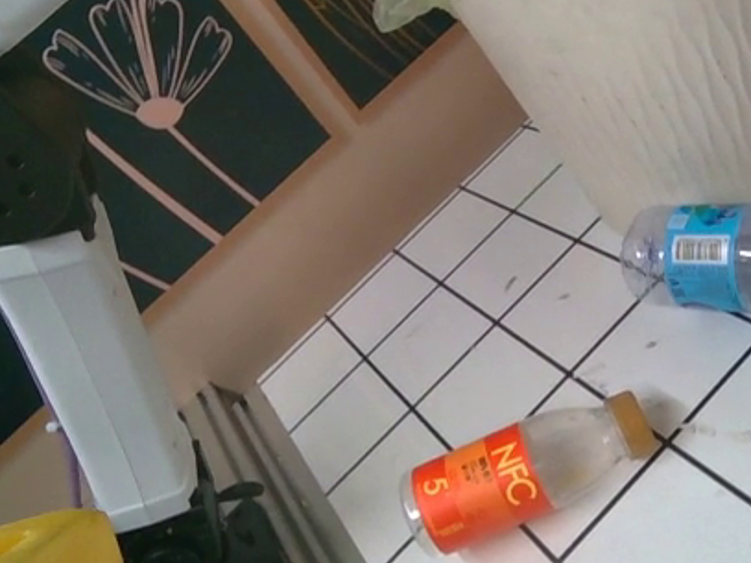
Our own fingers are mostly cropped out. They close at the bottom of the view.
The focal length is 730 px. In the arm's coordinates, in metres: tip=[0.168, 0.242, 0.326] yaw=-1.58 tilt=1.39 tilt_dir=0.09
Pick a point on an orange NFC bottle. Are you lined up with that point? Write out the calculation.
Orange NFC bottle: at (519, 480)
Where the gripper would land if it went straight down: below the image
Offset right in the image ≈ -0.110 m
Offset up in the image ≈ 0.210 m
Image right, in the arm's axes = (cos(yaw), sin(yaw)) = (cos(-1.58), sin(-1.58)) = (-0.009, -1.000)
Image up, in the arm's axes = (-sin(yaw), cos(yaw)) = (1.000, -0.009)
Move = offset right · image right + offset up · image up = -0.110 · (-0.009, -1.000) + 0.210 · (1.000, -0.009) = (0.211, 0.108) m
Target = tip + move = (0.168, 0.242) + (0.211, 0.108) = (0.379, 0.350) m
Distance to move = √(0.211² + 0.108²) = 0.237 m
Lined up (within 0.02 m)? 0.237 ≥ 0.02, so no
